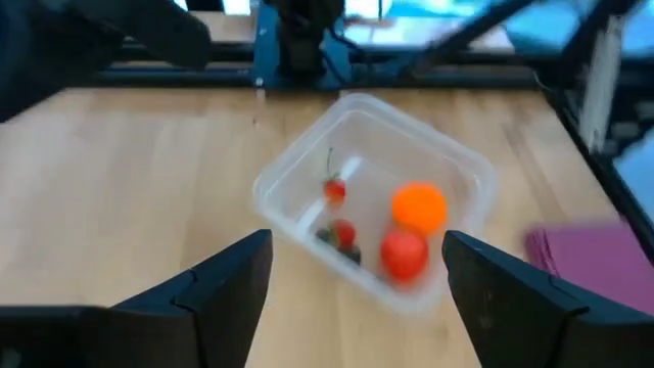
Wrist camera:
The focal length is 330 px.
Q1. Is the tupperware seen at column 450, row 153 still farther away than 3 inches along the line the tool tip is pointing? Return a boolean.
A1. True

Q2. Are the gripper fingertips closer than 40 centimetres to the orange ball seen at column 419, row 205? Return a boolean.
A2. True

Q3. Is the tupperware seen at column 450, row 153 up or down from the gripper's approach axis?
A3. Down.

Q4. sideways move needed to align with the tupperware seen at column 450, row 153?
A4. 4.0 inches right.

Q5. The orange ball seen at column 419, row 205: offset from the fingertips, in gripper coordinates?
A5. 2.8 inches right, then 2.5 inches down, then 7.2 inches forward.

